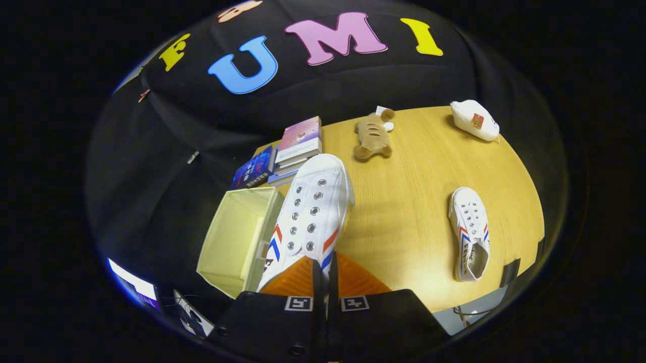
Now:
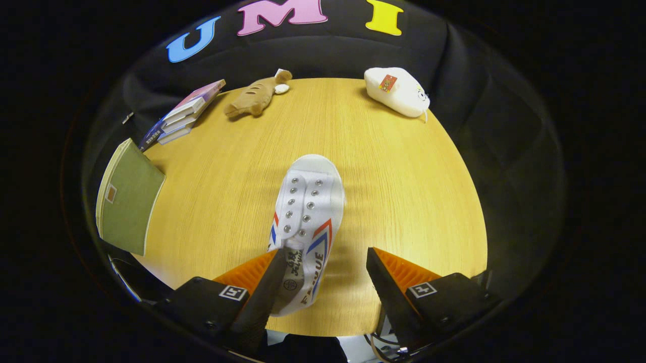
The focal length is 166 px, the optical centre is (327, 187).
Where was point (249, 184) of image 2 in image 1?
[423, 213]
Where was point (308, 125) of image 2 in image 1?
[436, 161]
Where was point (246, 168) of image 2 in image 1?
[413, 201]
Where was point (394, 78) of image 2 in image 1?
[482, 117]
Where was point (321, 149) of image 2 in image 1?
[457, 180]
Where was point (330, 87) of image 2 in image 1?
[422, 120]
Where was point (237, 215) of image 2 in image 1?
[426, 237]
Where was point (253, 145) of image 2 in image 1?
[406, 182]
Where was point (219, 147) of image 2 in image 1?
[370, 186]
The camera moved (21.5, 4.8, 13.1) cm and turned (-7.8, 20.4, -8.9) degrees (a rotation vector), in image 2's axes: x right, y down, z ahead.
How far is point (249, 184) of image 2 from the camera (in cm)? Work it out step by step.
Same point in image 1: (423, 213)
Lens distortion: too large to triangulate
Depth: about 26.0 cm
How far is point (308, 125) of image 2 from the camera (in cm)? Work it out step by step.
Same point in image 1: (436, 161)
Lens distortion: too large to triangulate
Depth: about 33.9 cm
